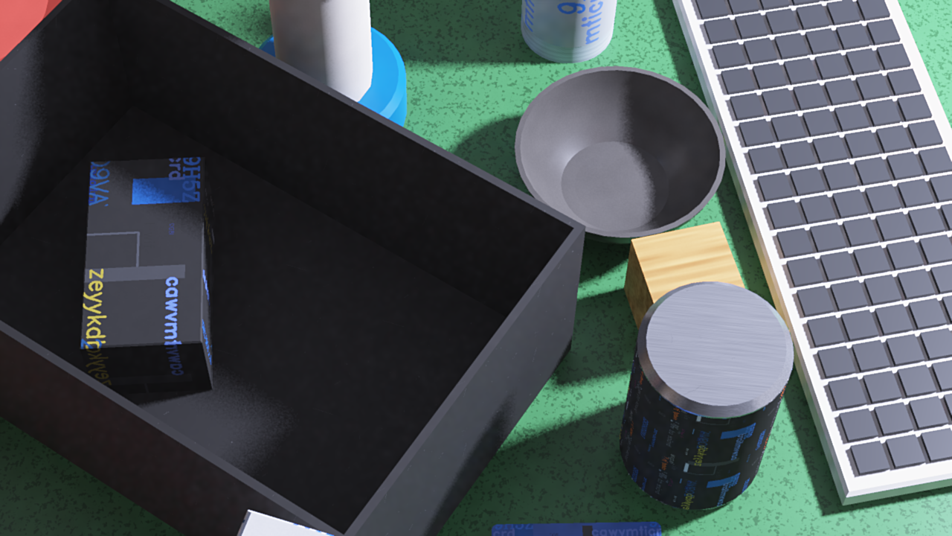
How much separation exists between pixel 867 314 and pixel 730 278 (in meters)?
0.084

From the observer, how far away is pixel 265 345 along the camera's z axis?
984 millimetres

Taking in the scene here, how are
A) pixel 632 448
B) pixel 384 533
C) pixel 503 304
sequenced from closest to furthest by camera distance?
pixel 384 533
pixel 632 448
pixel 503 304

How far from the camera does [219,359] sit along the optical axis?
97.8cm

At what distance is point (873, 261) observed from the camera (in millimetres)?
1001

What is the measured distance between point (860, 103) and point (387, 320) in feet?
1.001

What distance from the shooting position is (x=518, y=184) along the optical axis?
3.430ft

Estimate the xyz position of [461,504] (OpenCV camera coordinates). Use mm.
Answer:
(-7, 121, 939)

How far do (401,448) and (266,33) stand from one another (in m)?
0.291

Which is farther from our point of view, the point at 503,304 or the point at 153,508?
the point at 503,304

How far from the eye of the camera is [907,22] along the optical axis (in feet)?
3.653

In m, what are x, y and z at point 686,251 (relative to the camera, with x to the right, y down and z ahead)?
(0.110, -0.008, 0.965)

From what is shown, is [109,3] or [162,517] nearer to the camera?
[162,517]

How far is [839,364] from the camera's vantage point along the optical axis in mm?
967

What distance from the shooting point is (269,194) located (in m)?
1.035

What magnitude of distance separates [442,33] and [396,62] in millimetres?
66

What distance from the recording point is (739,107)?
1.056 metres
